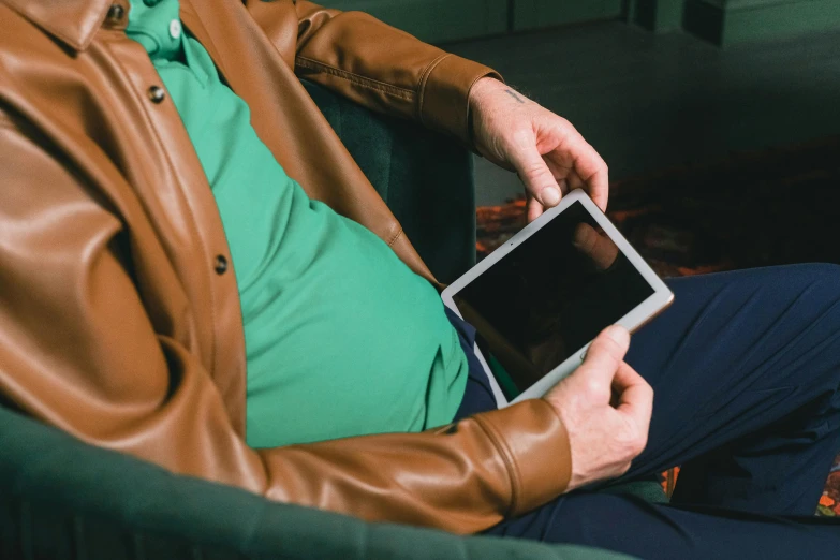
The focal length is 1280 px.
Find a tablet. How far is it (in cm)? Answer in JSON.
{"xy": [553, 296], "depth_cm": 128.2}
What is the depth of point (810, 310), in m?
1.346
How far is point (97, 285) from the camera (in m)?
0.963
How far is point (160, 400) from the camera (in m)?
0.979
